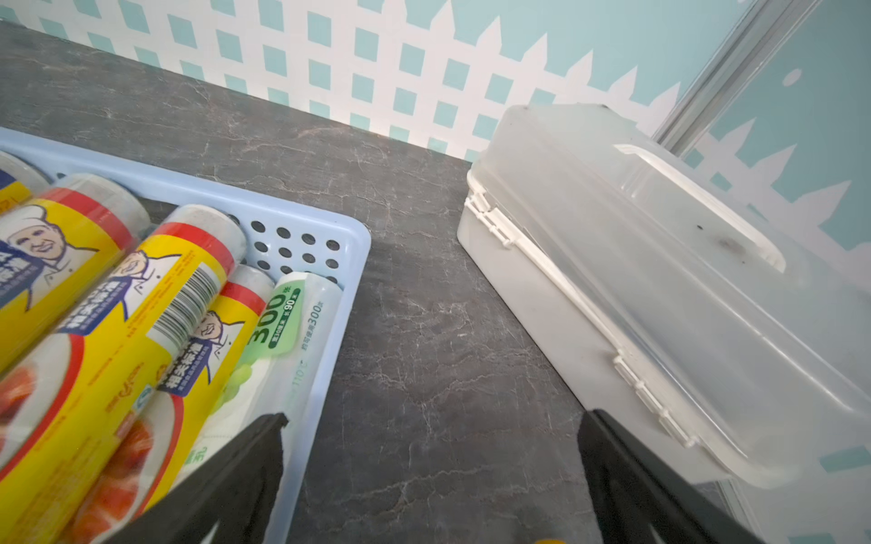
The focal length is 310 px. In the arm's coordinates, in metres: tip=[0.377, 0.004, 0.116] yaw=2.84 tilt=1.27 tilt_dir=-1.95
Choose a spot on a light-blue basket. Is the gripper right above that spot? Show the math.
Light-blue basket: at (328, 240)
Going straight down, the gripper lands at: (383, 507)
Offset right in the image ≈ -0.058 m
Offset up in the image ≈ 0.113 m
Image right, in the arm's axes = (cos(yaw), sin(yaw)) = (cos(2.84), sin(2.84)) = (-0.955, 0.297)
Image up, in the arm's axes = (-sin(yaw), cos(yaw)) = (-0.297, -0.955)
Move = offset right · image right + offset up · image up = -0.058 · (-0.955, 0.297) + 0.113 · (-0.297, -0.955) = (0.022, -0.125) m
Target = tip + move = (0.377, 0.004) + (0.022, -0.125) = (0.399, -0.121) m
Length of the move = √(0.022² + (-0.125)²) = 0.127 m
Lined up (within 0.02 m)? 0.127 ≥ 0.02, so no
